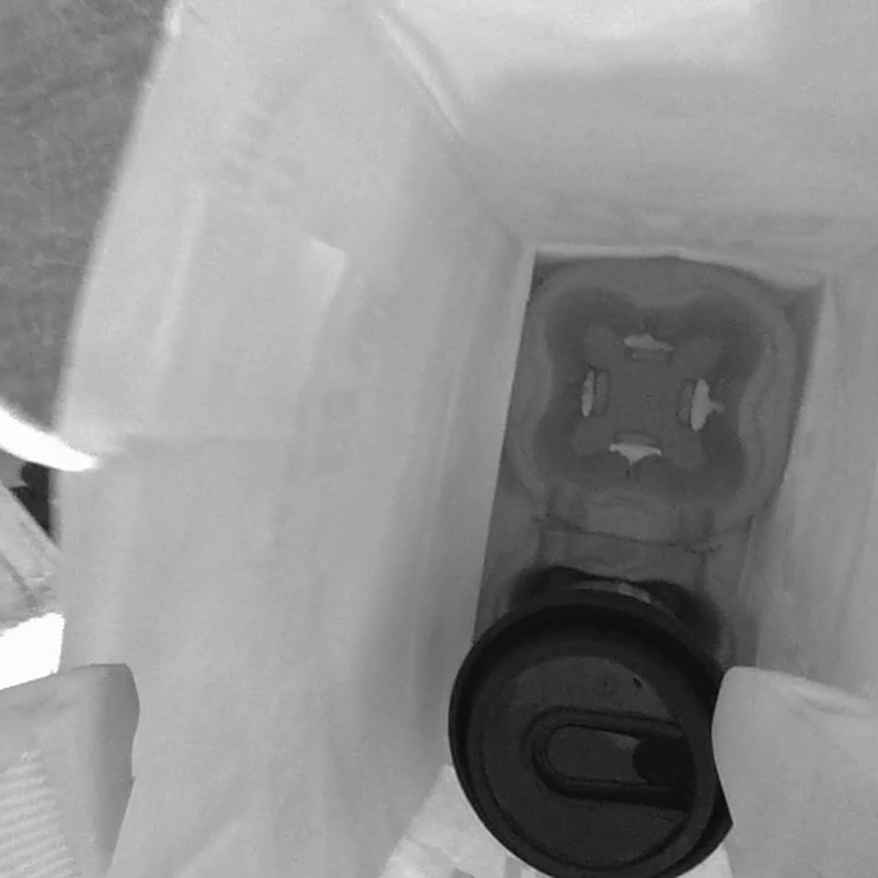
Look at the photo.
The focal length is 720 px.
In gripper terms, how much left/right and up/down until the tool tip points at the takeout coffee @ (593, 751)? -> right by 4.6 centimeters, down by 9.5 centimeters
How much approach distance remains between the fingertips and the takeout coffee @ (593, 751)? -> 7.2 centimeters
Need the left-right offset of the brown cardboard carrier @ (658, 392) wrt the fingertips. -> right by 9.5 centimeters
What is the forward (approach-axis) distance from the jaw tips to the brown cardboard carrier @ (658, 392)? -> 20.3 centimeters
